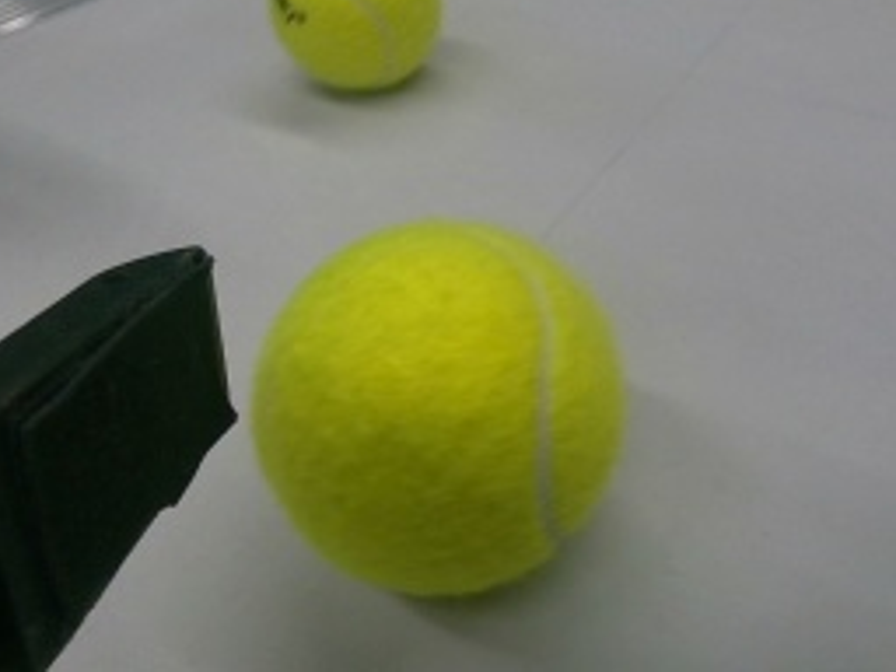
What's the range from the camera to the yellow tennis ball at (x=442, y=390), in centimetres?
approximately 11.5 cm
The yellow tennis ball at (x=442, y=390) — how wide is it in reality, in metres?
approximately 0.061 m
